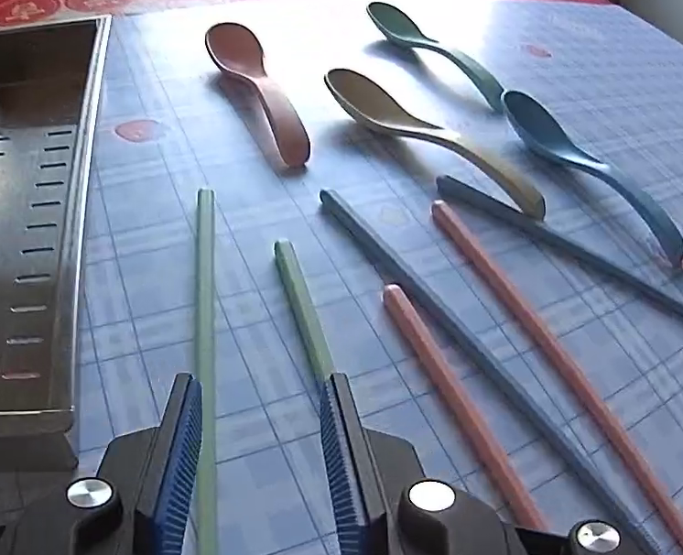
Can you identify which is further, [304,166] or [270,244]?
[304,166]

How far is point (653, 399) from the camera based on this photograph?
0.688ft

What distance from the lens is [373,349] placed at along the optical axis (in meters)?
0.211

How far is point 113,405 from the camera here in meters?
0.176

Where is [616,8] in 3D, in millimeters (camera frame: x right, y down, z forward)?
(390, -352, 642)

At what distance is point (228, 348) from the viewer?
201mm

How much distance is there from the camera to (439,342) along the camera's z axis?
0.708 feet

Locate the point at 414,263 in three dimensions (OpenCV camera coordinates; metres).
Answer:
(0.032, -0.006, 0.245)

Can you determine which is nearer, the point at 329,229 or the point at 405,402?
the point at 405,402

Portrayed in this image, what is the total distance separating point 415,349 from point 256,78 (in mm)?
185

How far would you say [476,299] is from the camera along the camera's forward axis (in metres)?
0.235

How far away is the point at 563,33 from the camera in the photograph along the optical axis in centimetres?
50.8

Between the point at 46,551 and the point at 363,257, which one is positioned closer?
the point at 46,551

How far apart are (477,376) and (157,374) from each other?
117 mm

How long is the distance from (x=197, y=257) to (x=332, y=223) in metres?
0.064

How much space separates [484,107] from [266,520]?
11.73 inches

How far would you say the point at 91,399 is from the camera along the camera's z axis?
0.176m

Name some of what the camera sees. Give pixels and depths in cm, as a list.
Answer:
- table (674, 73): 49.8 cm
